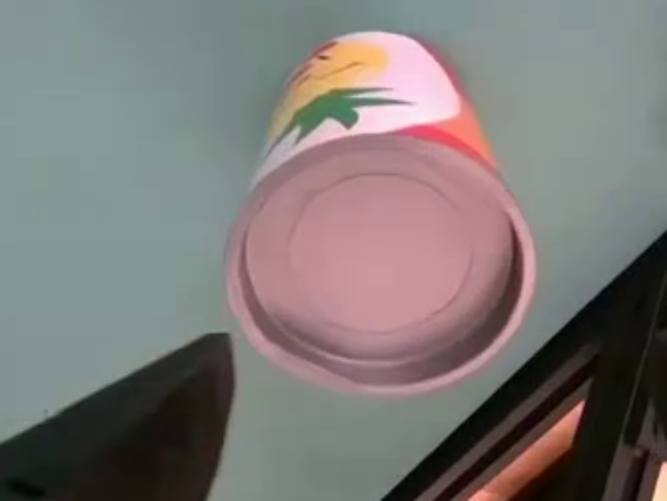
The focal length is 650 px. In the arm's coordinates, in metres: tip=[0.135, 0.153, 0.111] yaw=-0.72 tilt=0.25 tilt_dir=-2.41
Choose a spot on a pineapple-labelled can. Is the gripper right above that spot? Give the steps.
Pineapple-labelled can: pixel (374, 220)
Where the gripper would land: (450, 222)
Gap right in the picture: about -0.018 m
Gap up in the picture: about 0.000 m
Picture right, in the arm's axes = (cos(yaw), sin(yaw)) = (cos(-0.72), sin(-0.72)) = (0.752, -0.659)
Picture up, in the arm's axes = (-sin(yaw), cos(yaw)) = (0.659, 0.752)
Move = gap right * picture right + gap up * picture up = -0.018 * (0.752, -0.659) + 0.000 * (0.659, 0.752) = (-0.014, 0.012) m
Goal = tip + move = (0.135, 0.153) + (-0.014, 0.012) = (0.121, 0.165) m
Distance to move = sqrt((-0.014)^2 + 0.012^2) = 0.018 m
Lined up (within 0.02 m)? 0.018 < 0.02, so yes
